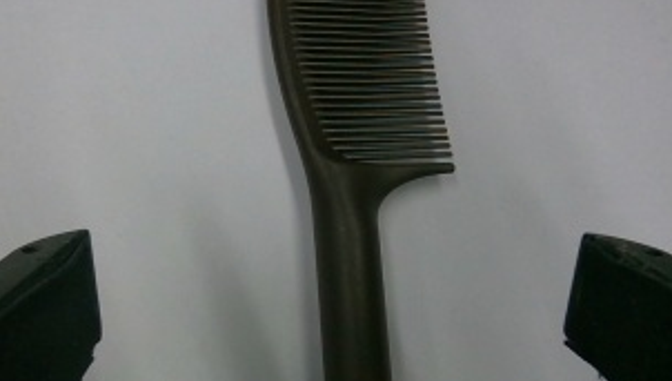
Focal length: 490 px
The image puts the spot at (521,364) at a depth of 6.0 inches.
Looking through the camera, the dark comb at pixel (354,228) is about 5.6 inches away.
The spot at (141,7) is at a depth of 6.0 inches.
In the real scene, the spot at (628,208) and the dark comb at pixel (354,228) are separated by 3.7 inches, point to point.
